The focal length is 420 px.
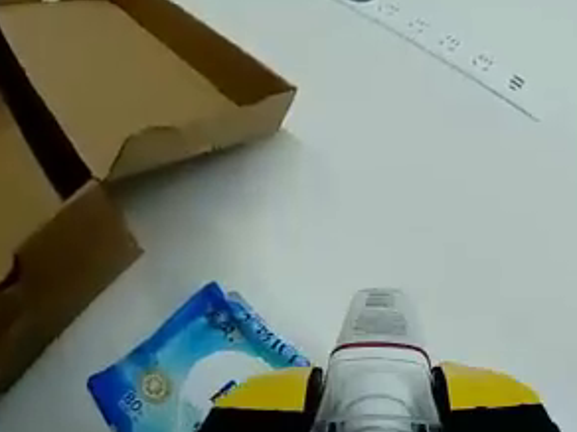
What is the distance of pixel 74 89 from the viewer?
10.00 inches

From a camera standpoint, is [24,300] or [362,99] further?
[362,99]

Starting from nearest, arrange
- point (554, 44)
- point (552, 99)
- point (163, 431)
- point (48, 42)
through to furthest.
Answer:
point (163, 431)
point (48, 42)
point (552, 99)
point (554, 44)

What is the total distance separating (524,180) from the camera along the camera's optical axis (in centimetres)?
30.7

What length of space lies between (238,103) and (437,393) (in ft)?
0.933

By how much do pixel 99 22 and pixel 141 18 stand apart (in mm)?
46

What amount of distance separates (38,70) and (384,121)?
283mm

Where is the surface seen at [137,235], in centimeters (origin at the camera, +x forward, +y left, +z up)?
(28.6, 11.0, -1.5)

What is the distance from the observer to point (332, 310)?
260 mm

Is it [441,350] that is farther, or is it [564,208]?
[564,208]

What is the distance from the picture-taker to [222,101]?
1.085 ft

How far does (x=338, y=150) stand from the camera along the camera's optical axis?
0.321 metres

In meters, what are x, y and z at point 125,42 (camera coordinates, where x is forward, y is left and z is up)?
(0.341, 0.157, 0.154)

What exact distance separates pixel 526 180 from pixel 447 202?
82 mm

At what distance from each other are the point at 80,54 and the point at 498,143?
367mm

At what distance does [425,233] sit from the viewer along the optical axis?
285 millimetres

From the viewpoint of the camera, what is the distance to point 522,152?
321 mm

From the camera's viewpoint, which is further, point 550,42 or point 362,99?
point 550,42

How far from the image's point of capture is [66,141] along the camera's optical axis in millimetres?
227

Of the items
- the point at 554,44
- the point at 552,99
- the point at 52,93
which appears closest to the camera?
the point at 52,93

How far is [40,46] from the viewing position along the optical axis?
0.278 metres

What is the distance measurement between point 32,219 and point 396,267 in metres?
0.282

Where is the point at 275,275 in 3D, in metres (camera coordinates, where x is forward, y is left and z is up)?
(0.272, 0.009, -0.039)
